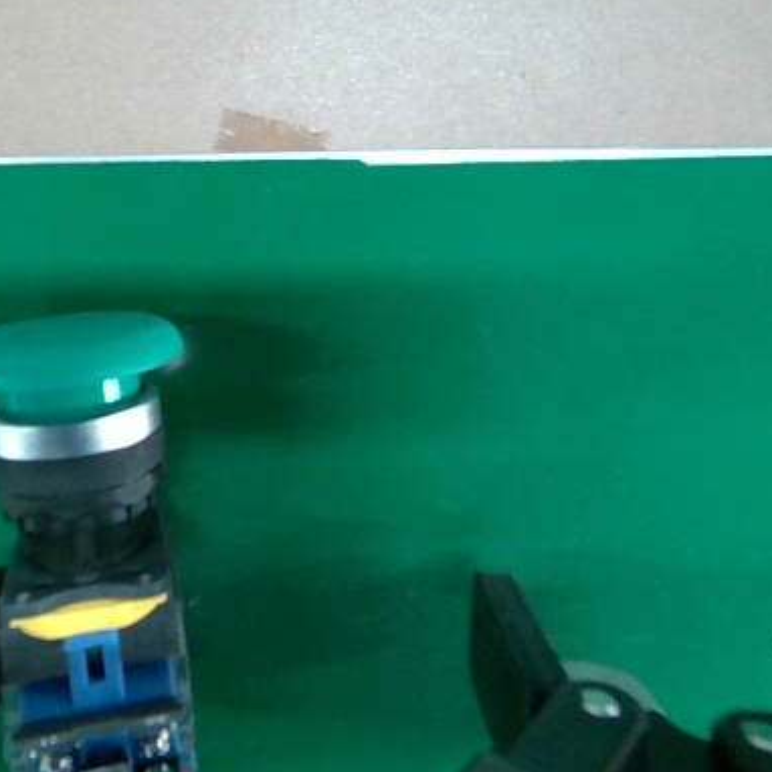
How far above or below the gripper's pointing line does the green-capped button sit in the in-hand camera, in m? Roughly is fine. You need 0.05 m up.
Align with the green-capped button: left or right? That's left.
